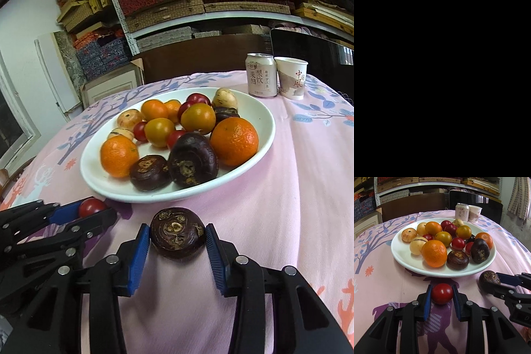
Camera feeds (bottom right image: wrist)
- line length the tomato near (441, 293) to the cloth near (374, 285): 14.2 cm
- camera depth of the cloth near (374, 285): 12.7 cm
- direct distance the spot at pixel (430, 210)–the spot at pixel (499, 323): 115.1 cm
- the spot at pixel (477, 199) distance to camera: 181.9 cm
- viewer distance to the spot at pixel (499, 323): 4.4 cm
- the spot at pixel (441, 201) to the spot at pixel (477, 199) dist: 191.0 cm
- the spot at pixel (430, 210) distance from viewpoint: 89.0 cm
